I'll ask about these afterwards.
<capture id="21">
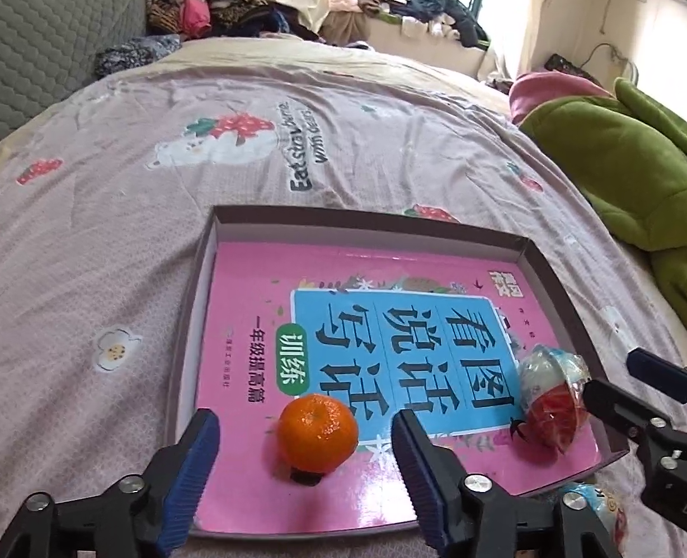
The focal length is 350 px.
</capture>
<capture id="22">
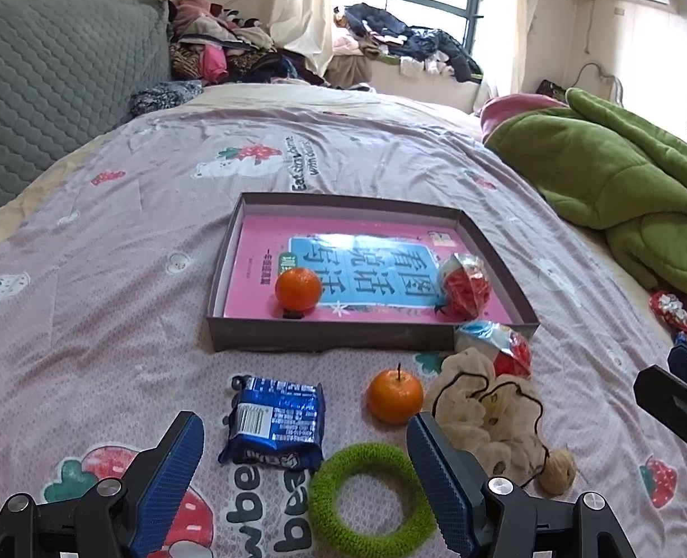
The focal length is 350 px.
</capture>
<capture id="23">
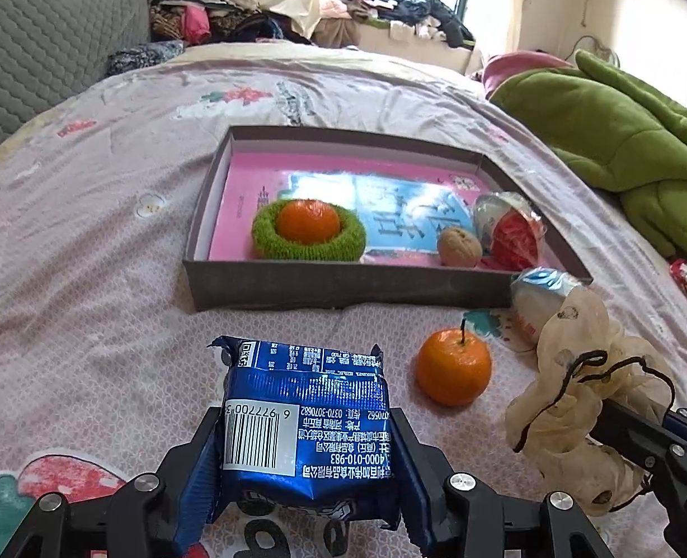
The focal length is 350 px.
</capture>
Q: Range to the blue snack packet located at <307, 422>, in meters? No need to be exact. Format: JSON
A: {"estimate_m": 0.09}
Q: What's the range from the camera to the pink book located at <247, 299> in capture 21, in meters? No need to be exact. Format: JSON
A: {"estimate_m": 0.23}
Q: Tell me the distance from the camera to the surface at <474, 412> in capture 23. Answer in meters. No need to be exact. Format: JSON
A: {"estimate_m": 0.16}
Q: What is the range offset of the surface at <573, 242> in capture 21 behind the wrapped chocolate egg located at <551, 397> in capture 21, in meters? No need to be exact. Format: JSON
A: {"estimate_m": 0.22}
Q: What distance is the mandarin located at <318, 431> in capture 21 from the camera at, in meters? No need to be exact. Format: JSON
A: {"estimate_m": 0.15}
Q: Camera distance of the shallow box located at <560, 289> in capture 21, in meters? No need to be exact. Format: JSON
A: {"estimate_m": 0.27}
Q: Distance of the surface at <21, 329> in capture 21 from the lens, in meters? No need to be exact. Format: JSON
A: {"estimate_m": 0.16}
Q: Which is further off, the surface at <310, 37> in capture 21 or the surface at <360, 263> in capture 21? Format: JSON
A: {"estimate": "surface at <310, 37> in capture 21"}
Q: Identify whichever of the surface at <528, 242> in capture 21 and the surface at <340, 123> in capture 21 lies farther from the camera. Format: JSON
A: {"estimate": "surface at <340, 123> in capture 21"}
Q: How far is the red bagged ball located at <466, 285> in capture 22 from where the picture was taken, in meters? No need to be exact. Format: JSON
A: {"estimate_m": 0.30}
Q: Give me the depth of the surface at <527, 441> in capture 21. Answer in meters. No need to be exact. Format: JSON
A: {"estimate_m": 0.19}
